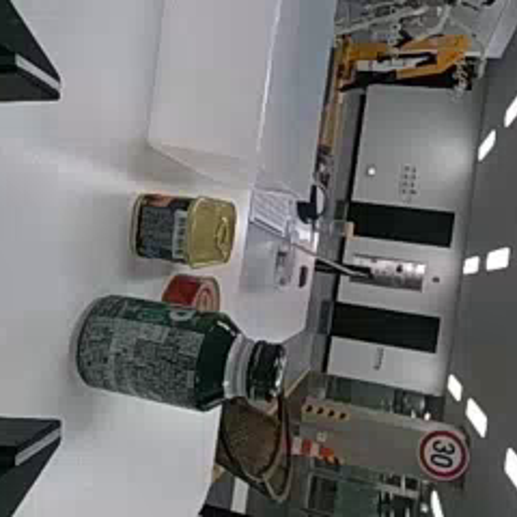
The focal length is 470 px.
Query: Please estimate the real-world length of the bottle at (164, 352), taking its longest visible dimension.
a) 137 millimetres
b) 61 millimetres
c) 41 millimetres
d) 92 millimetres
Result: a
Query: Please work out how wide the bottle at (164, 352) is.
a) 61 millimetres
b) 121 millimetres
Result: a
